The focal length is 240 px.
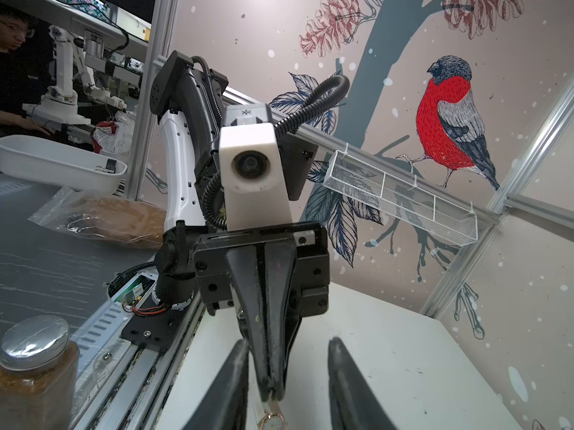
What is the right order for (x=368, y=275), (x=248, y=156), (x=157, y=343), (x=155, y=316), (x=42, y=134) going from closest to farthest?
(x=248, y=156)
(x=157, y=343)
(x=155, y=316)
(x=368, y=275)
(x=42, y=134)

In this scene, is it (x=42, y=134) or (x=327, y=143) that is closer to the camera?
(x=327, y=143)

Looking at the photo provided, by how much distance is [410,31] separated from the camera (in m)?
0.598

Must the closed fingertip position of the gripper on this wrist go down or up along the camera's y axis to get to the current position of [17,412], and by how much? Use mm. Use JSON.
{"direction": "down", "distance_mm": 107}

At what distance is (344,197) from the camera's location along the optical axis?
736 millimetres

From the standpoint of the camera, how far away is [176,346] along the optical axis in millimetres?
382

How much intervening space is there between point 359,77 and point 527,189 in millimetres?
564

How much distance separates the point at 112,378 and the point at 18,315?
0.522 ft

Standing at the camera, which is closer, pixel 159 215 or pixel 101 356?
pixel 101 356

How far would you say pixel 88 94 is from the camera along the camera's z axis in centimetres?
100.7

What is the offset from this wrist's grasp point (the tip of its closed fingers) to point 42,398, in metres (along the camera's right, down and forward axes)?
(-0.214, 0.099, 0.117)

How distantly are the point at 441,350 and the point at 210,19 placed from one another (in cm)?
99.1

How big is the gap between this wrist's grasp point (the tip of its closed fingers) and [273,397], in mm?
37

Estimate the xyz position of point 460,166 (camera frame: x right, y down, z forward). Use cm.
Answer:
(50.8, -13.4, 70.3)

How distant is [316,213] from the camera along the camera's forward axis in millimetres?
748

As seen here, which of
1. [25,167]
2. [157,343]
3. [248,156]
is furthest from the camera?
[25,167]

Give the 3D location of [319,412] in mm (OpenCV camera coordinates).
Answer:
(51, 288, 380)

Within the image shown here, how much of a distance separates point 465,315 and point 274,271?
85.0 cm

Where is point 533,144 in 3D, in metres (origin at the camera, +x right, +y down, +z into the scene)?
(0.696, -0.186, 0.671)

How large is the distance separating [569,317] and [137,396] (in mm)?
838

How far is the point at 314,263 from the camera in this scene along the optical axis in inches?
7.60

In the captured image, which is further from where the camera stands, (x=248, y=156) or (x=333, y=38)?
(x=333, y=38)

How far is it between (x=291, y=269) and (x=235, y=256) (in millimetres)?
39

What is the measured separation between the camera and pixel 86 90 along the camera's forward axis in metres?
0.995

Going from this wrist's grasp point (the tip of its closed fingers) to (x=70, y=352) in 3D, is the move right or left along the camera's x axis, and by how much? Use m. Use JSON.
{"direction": "left", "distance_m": 0.212}

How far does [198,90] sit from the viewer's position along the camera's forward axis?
36.6 centimetres

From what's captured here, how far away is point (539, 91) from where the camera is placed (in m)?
0.641
